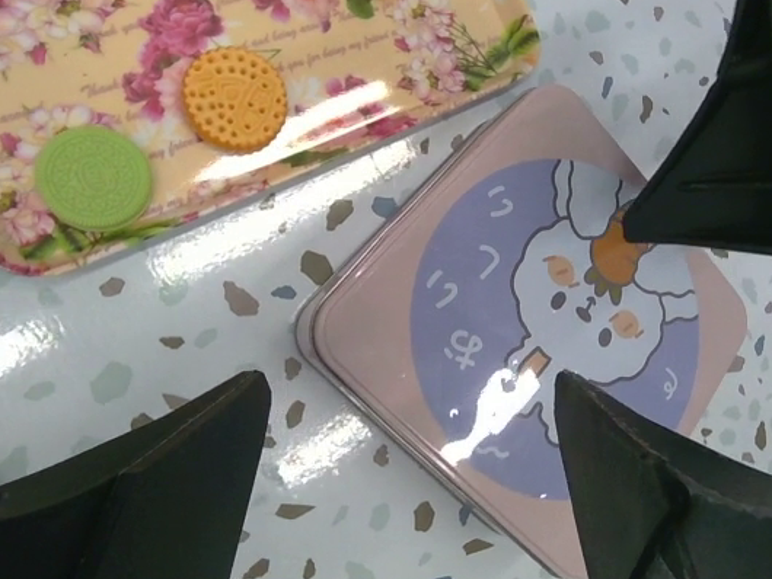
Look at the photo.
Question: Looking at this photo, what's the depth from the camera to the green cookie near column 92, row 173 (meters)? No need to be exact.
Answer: Somewhere near 0.24 meters.

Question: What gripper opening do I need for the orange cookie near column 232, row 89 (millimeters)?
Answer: Best guess: 45 millimeters.

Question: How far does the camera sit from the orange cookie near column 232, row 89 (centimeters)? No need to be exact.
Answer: The orange cookie near column 232, row 89 sits about 26 centimeters away.

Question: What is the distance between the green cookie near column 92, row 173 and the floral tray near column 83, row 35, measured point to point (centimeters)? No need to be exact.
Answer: Estimated: 6 centimeters.

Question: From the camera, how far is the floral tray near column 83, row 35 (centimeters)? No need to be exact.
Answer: 25 centimeters from the camera.

